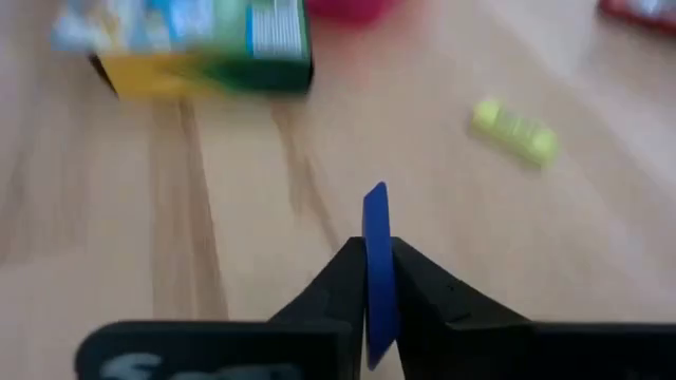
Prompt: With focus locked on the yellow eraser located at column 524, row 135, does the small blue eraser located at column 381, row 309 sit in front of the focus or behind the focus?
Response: In front of the focus.

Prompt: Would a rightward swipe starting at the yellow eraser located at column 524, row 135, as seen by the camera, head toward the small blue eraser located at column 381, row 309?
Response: No.

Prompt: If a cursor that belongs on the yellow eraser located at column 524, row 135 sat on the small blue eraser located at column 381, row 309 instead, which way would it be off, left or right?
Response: Left.

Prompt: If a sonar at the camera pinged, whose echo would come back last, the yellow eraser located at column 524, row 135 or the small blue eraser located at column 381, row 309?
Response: The yellow eraser.

